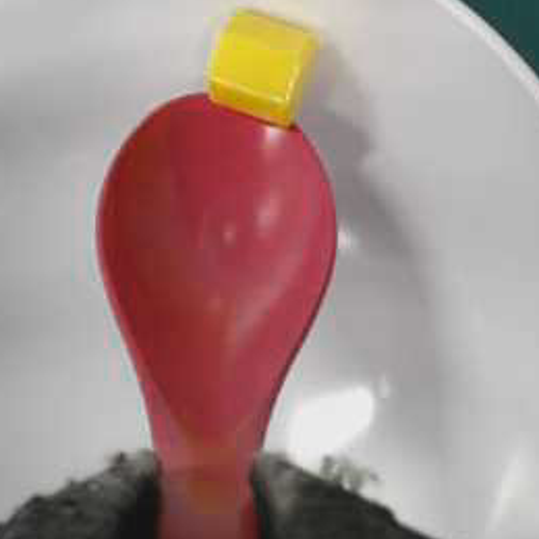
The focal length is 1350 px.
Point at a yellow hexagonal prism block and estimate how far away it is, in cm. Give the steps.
Position in the image: (262, 63)
Edge pixels: (244, 113), (276, 17)
Span in the image = √((276 - 244)² + (113 - 17)²) = 101 px
Real span ≈ 1.6 cm
Distance = focal length × real span / span in the image = 1350 × 1.6 / 101 = 21.4 cm
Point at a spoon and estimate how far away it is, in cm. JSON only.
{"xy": [212, 314], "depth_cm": 18.4}
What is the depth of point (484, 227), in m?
0.216
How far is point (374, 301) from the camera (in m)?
0.242
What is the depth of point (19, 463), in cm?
25.0
